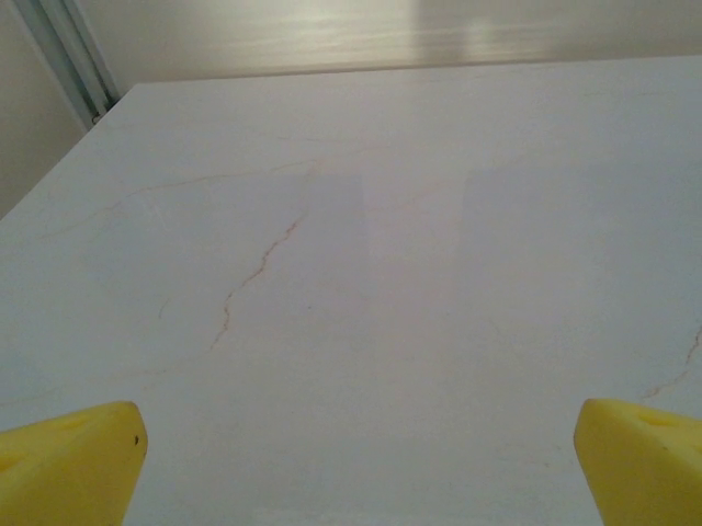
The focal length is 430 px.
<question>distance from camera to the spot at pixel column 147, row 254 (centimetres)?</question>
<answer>roughly 25.1 cm</answer>
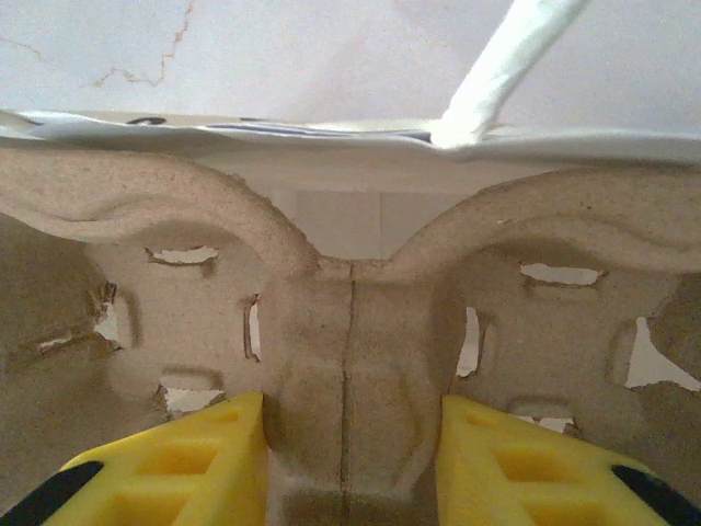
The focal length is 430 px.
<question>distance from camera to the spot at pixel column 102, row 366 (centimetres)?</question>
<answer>roughly 11.6 cm</answer>
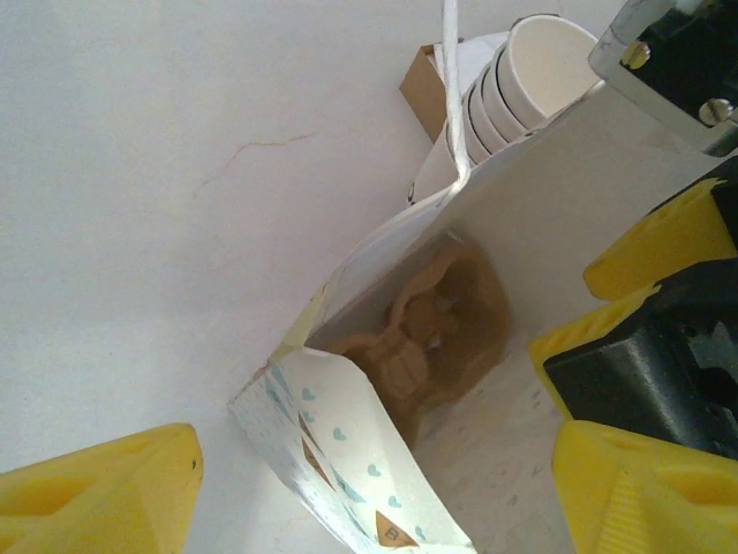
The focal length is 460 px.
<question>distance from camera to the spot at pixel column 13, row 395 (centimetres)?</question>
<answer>roughly 28.8 cm</answer>
